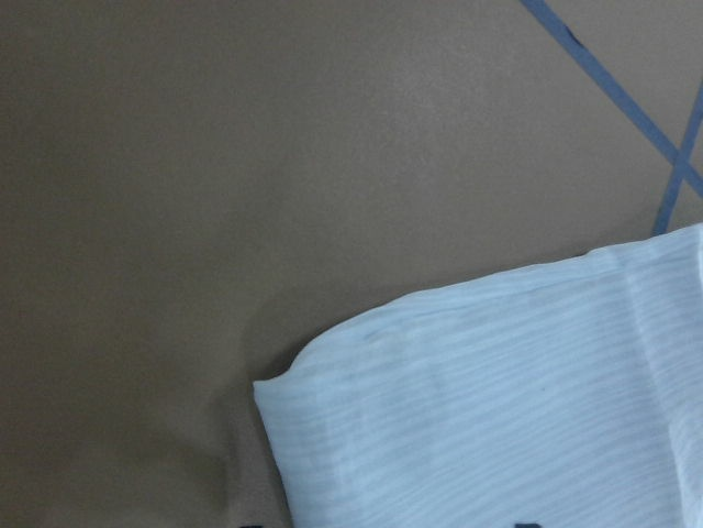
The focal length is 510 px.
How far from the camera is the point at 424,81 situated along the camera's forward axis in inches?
7.48

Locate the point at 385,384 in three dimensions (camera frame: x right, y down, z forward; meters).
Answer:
(0.011, 0.037, 0.163)

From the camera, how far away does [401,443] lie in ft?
0.540

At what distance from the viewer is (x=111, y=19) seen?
0.140 m

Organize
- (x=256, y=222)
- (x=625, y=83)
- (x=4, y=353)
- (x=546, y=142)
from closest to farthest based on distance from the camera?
1. (x=4, y=353)
2. (x=256, y=222)
3. (x=546, y=142)
4. (x=625, y=83)

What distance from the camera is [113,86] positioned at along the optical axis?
14.1 centimetres

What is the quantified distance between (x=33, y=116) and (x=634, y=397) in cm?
24.3

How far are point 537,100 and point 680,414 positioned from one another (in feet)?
0.512

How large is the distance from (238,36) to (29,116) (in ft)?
0.209

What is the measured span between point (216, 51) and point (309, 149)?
40mm

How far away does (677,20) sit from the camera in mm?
254

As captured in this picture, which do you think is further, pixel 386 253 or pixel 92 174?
pixel 386 253

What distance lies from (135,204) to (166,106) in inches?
1.18

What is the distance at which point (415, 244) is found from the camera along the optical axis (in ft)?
0.618

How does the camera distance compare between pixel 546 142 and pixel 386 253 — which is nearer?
pixel 386 253

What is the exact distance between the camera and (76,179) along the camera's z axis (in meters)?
0.137

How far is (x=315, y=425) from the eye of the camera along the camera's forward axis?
0.487 ft

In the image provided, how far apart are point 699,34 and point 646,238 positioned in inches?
4.46

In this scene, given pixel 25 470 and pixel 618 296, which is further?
pixel 618 296

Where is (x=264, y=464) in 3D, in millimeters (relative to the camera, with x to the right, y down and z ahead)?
(-28, 62, 161)

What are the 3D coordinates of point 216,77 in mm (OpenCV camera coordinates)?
(-41, -57, 154)

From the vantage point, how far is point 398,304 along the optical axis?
6.80 inches

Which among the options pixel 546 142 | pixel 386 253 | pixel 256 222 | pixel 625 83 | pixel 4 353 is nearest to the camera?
pixel 4 353
